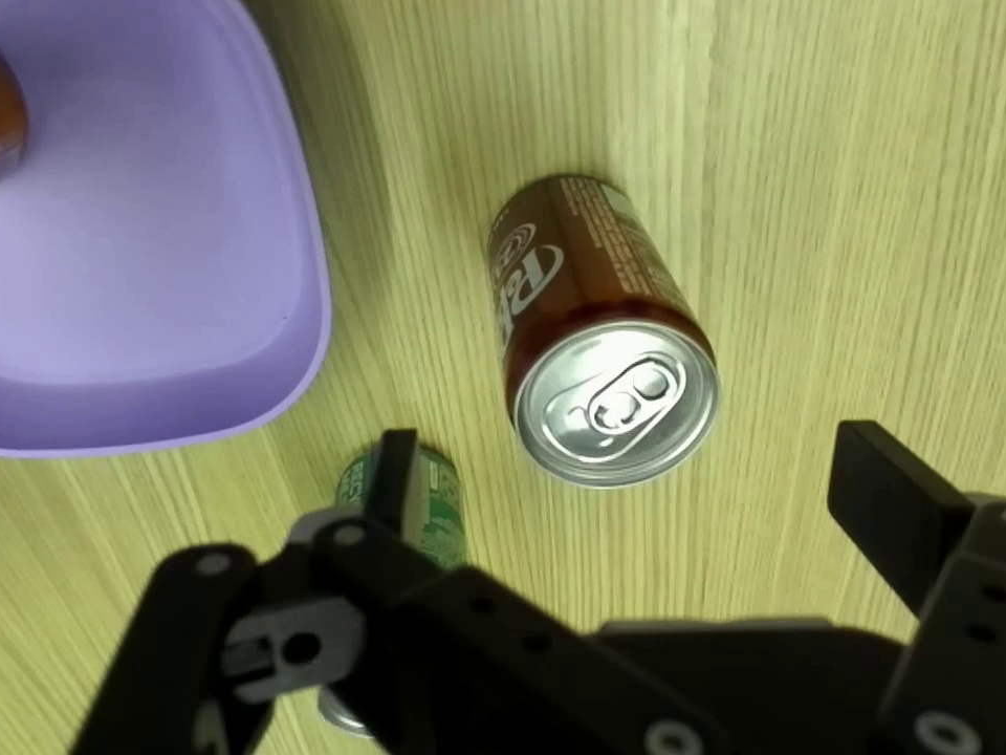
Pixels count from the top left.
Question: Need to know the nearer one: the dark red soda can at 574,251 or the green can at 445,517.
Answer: The dark red soda can

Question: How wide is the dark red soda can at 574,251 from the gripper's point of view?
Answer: 5.4 cm

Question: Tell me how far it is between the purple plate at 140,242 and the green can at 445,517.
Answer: 15.3 cm

